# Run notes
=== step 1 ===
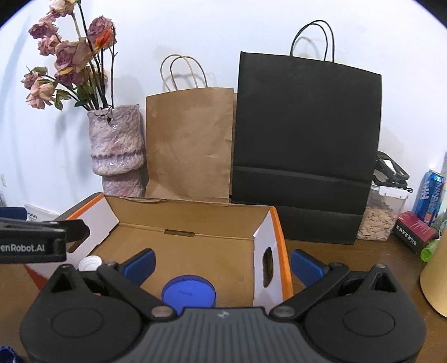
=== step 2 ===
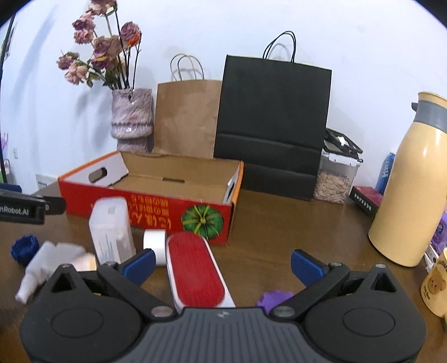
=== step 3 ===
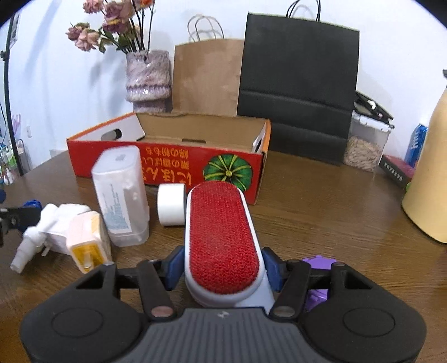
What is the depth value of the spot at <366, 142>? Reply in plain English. 37.8 cm or so.
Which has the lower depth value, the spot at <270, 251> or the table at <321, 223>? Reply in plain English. Pretty sure it's the spot at <270, 251>.
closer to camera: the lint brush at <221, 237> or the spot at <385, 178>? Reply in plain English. That would be the lint brush at <221, 237>.
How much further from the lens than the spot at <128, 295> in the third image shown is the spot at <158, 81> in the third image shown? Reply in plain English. Something like 32.9 cm.
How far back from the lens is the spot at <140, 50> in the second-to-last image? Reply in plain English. 51.8 cm.
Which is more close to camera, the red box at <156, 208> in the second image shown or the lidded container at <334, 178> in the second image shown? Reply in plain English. Closer: the red box
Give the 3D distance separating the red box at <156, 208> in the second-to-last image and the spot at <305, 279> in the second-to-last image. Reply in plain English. 22.6 cm or so.
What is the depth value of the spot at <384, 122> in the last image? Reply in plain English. The depth is 33.5 cm.
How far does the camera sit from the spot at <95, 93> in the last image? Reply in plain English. It's roughly 64.6 cm from the lens.
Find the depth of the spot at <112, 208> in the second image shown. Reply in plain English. The depth is 20.8 cm.
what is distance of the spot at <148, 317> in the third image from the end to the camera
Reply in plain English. Somewhere near 5.3 cm.
